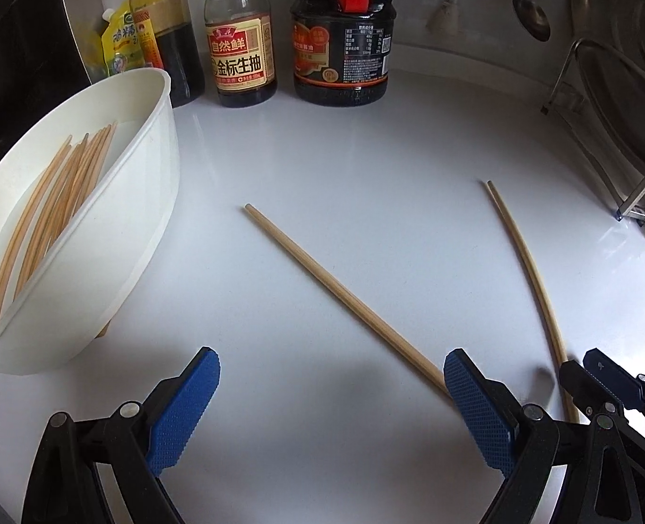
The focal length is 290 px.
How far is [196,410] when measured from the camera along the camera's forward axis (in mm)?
86

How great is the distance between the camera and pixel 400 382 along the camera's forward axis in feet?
0.438

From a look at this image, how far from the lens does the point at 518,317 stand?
0.149 meters

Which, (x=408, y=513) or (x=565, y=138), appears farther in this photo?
(x=565, y=138)

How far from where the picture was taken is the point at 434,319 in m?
0.150

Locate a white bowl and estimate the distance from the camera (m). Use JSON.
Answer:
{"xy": [143, 219], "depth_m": 0.139}

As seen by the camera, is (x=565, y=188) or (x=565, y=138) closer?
(x=565, y=188)

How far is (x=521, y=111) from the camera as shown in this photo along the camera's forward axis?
0.291 metres

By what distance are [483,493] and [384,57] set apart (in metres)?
0.345

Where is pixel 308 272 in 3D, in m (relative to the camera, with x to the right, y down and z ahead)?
(-0.008, 0.006, 0.166)

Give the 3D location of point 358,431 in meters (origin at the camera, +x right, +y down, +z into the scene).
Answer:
(0.017, 0.082, 0.121)

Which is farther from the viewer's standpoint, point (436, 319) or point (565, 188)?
point (565, 188)

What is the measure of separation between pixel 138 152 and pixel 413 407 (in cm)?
18.7

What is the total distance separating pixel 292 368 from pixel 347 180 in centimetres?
13.4

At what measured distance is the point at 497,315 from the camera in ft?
0.492

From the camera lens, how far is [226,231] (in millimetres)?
182

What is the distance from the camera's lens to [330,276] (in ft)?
0.531

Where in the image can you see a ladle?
(531, 11)

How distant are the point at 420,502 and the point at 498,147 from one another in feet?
0.992
